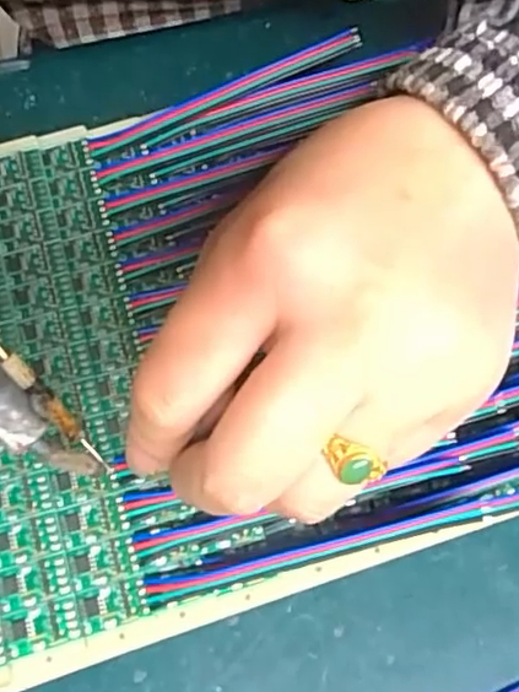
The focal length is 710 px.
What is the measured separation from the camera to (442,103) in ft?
0.568

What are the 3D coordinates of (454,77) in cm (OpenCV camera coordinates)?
(4.8, -6.6, 17.5)

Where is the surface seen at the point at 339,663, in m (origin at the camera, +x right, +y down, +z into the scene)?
(0.024, 0.095, 0.211)

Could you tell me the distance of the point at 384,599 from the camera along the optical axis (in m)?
0.216

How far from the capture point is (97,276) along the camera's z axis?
0.229 m

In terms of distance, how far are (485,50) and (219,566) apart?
155 millimetres

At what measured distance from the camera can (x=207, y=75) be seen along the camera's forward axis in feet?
0.880

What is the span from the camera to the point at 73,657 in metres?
0.193

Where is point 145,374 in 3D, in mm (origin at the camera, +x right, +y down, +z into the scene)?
(-26, 7, 160)

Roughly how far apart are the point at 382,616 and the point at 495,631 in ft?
0.110

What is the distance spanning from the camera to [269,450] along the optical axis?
149 millimetres

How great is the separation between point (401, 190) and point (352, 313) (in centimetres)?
3.5

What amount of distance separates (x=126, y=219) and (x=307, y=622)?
0.465 ft

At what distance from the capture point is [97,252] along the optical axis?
0.760ft

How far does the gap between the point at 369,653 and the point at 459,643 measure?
0.027 metres

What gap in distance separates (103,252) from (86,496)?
0.079 meters

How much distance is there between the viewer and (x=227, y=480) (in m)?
0.152

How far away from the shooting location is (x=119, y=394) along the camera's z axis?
0.714 ft
